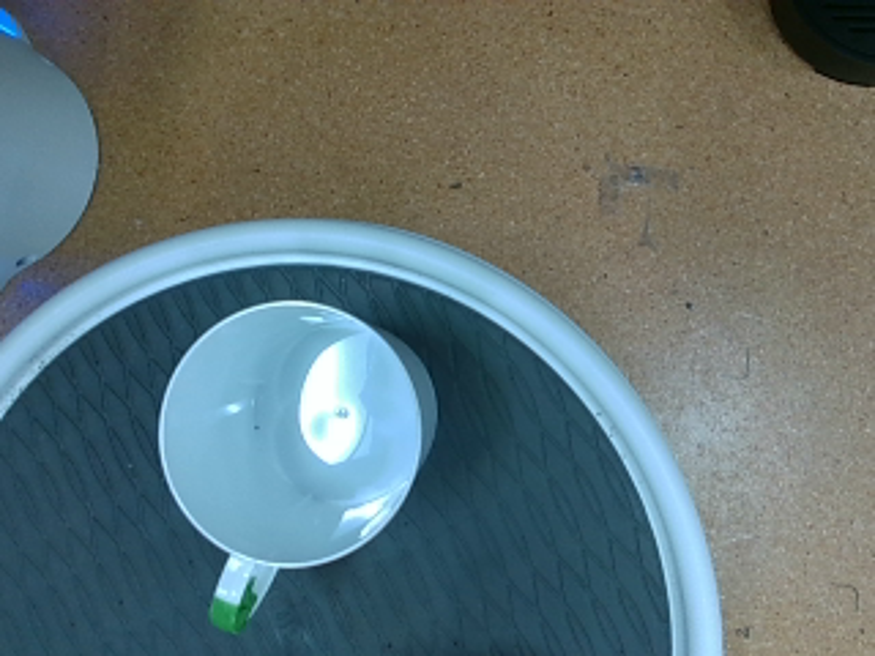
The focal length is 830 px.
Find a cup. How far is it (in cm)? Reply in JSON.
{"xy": [299, 411], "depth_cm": 30.2}
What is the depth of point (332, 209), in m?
0.49
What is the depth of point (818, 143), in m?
0.48
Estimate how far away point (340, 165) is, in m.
0.49
